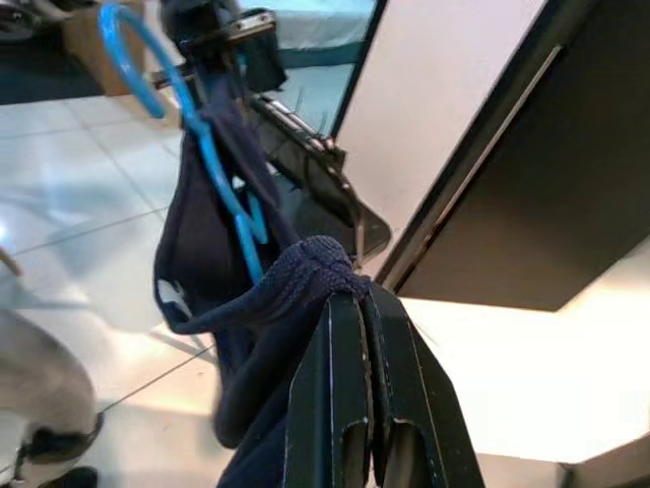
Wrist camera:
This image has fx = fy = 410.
The point at x=561, y=63 sits 88.6cm from the camera.
Seen from the camera, the point at x=358, y=428 lies at a depth of 6.5cm.
The point at x=266, y=285 appears at a camera distance of 11.0cm.
The distance between the lens and the point at x=290, y=421 is 6.8cm.
The point at x=418, y=206 appears at a camera distance of 107.3cm.
The point at x=296, y=132 appears at a camera distance of 79.0cm.
The distance between the lens and the point at x=284, y=113 is 82.7cm.
The distance of the point at x=290, y=421 from the point at x=418, y=206 is about 104.3cm.
